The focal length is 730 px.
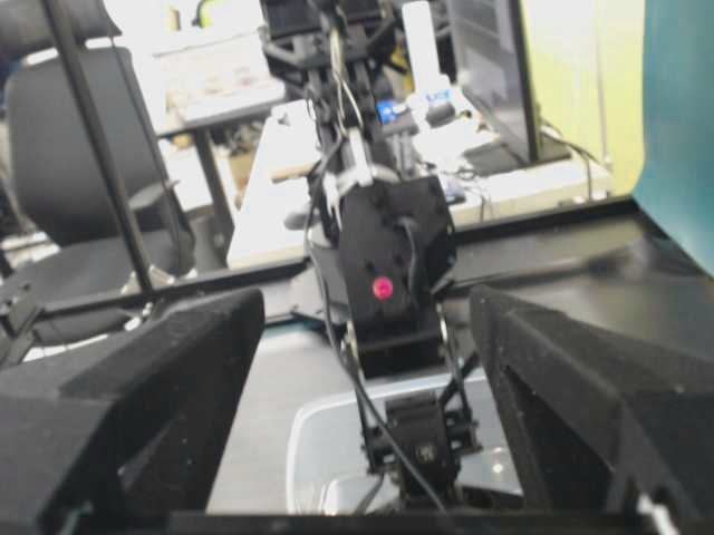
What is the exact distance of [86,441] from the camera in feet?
0.258

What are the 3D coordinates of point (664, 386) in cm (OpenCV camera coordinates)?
(3.8, 1.3, 8.9)

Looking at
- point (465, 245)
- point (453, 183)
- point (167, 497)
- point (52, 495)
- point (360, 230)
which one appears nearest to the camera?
point (52, 495)

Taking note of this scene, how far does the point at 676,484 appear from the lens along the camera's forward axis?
0.252 ft

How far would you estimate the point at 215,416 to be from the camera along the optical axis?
128 mm

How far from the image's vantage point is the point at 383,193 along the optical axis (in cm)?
45.9

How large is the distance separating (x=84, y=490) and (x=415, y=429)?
334 millimetres

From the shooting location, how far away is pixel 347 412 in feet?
1.756

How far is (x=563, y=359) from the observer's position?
0.102m

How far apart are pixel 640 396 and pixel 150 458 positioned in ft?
0.249

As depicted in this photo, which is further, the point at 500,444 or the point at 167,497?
the point at 500,444

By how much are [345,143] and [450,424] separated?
0.659 ft

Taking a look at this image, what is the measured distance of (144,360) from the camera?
0.098 meters

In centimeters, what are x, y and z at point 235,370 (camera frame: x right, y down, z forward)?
(-2.2, 1.7, 13.6)

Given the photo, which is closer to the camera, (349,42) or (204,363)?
(204,363)

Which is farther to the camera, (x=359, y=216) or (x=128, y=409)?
(x=359, y=216)

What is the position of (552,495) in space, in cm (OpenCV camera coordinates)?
(3.2, 3.5, 11.5)

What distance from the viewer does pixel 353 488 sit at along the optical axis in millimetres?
511

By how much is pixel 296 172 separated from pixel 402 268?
3.215 ft

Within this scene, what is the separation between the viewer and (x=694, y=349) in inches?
23.26

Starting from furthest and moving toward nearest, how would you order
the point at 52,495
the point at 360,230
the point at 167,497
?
the point at 360,230 > the point at 167,497 > the point at 52,495

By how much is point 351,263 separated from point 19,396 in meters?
0.369
